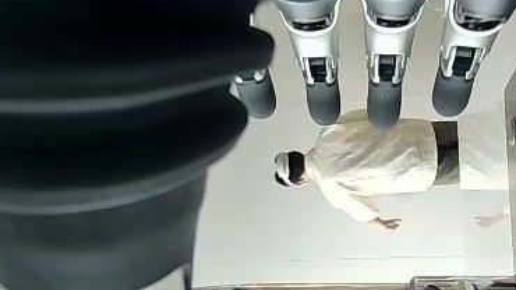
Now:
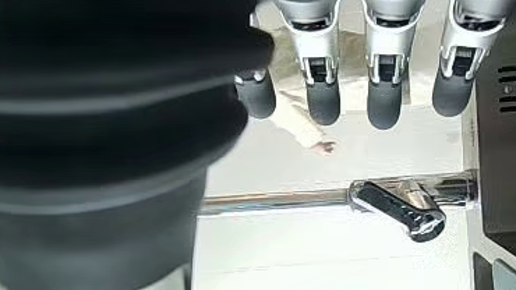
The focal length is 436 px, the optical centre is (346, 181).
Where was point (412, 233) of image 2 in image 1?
out of view
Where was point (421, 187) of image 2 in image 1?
[475, 288]
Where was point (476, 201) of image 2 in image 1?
out of view
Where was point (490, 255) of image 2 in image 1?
out of view
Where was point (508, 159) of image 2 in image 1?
out of view
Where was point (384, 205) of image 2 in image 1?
out of view
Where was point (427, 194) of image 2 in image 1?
out of view
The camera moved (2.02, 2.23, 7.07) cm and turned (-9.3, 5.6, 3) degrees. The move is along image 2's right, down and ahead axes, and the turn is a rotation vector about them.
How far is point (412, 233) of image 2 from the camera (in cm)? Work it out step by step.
In image 1: out of view, so can't triangulate
Depth: about 40.1 cm
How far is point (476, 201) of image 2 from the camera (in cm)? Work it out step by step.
In image 1: out of view, so can't triangulate
Depth: about 43.0 cm
